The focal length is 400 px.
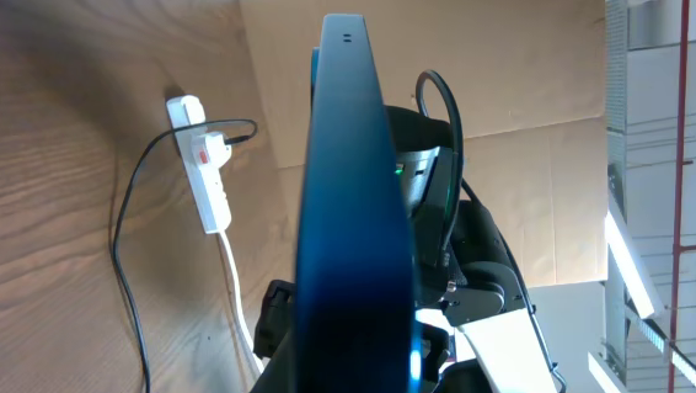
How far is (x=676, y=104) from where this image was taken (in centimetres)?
263.0

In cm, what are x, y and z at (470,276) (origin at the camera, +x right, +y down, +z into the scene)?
(8.0, 5.3, 26.3)

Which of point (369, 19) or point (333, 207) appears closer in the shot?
point (333, 207)

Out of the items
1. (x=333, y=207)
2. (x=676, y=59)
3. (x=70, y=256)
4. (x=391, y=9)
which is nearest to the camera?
(x=333, y=207)

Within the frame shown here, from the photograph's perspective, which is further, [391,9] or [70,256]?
[391,9]

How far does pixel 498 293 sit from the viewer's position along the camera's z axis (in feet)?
0.853

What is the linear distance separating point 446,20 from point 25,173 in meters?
0.801

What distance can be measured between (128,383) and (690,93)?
3.368 m

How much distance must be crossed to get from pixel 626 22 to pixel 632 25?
0.044m

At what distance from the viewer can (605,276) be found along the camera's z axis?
39.10 inches

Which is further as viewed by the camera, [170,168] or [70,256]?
[170,168]

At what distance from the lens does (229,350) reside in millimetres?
76

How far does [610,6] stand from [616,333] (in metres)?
2.555

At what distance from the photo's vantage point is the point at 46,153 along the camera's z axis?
348 millimetres

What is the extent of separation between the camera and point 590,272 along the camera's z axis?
995 millimetres

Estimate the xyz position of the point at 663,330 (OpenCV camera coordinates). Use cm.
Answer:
(224.6, 95.6, 285.5)

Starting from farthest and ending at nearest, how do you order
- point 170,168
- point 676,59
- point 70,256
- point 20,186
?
point 676,59 > point 170,168 > point 70,256 > point 20,186

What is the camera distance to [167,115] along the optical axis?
557mm

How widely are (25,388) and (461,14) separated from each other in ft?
2.988

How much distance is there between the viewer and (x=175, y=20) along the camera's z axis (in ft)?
2.026

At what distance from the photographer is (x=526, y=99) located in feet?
2.921

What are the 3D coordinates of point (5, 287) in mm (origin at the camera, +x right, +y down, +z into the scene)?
(-259, 69, 293)

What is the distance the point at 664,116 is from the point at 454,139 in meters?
3.201
